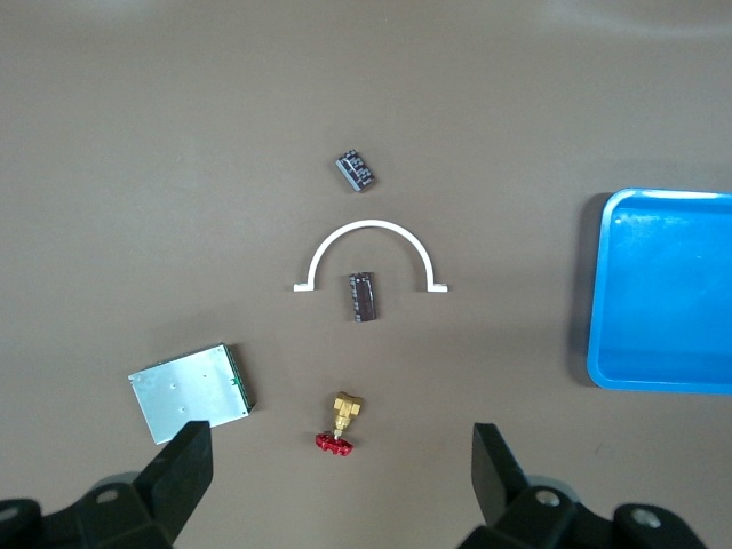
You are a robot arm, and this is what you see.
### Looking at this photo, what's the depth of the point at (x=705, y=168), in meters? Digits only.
0.585

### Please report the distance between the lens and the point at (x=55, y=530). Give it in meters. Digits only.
0.100

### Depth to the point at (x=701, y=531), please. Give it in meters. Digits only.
0.635

